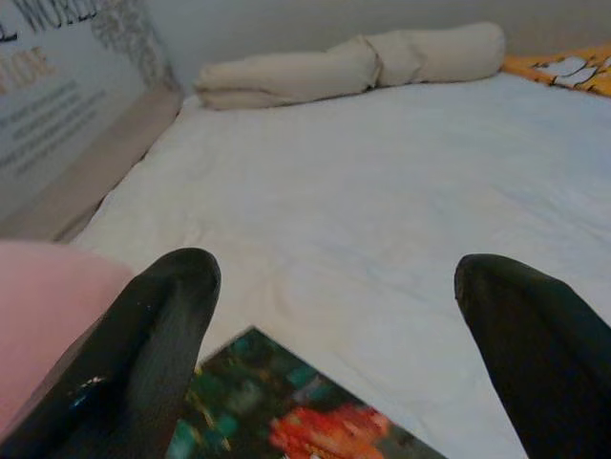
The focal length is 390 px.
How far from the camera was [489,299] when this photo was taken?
88 millimetres

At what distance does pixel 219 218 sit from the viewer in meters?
0.58

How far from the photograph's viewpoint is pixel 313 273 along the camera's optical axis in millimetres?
449

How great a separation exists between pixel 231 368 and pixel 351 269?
0.18 meters

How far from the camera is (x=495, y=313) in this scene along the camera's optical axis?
0.278ft

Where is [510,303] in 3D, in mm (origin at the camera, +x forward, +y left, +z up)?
(79, -41, -16)

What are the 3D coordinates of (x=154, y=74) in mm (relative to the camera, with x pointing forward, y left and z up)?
(1082, 429, 429)

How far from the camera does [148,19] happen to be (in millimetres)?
1116

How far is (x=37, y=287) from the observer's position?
272mm

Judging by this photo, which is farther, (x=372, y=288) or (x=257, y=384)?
(x=372, y=288)

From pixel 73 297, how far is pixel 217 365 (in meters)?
0.13

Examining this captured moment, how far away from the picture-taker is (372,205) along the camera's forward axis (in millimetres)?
566

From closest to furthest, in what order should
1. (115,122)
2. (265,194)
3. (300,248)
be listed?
(300,248) → (265,194) → (115,122)

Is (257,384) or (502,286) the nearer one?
(502,286)

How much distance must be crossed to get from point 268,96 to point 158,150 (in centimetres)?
32.5

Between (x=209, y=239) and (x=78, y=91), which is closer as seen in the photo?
(x=209, y=239)

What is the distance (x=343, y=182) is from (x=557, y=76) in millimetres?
725

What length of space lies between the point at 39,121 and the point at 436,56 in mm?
925

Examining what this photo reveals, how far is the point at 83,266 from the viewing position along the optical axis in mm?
310

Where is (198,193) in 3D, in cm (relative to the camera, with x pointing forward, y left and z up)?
(65.8, 18.5, 5.8)

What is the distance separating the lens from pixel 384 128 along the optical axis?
0.82 metres

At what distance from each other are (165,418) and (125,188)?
72.0cm

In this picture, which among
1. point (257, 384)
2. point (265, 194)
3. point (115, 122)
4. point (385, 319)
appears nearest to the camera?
point (257, 384)
